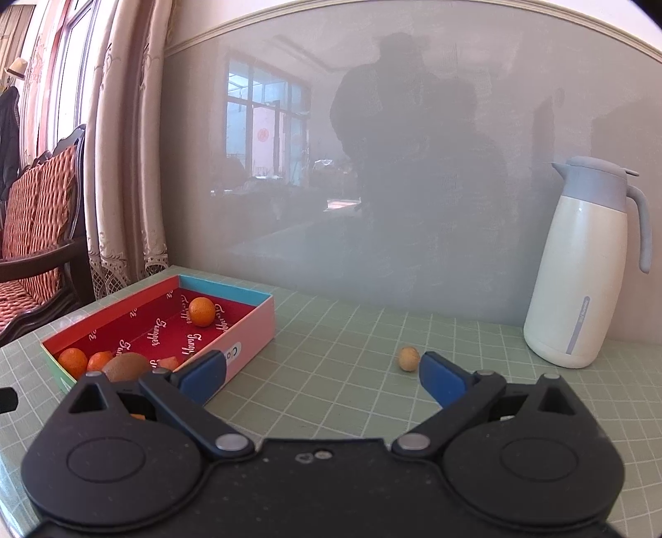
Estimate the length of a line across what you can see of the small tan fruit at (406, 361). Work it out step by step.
Actual size ≈ 2.7 cm
Endpoints: (405, 371), (410, 346)
Apparent size = √((410 - 405)² + (371 - 346)²) = 25 px
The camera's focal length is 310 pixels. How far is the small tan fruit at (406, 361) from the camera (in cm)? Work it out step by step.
Depth = focal length · actual size / apparent size = 310 · 2.7 / 25 = 33.5 cm
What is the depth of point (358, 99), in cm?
42.9
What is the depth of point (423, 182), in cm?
43.3
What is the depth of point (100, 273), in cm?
58.7
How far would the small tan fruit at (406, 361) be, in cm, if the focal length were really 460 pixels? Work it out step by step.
Depth = focal length · actual size / apparent size = 460 · 2.7 / 25 = 49.7 cm
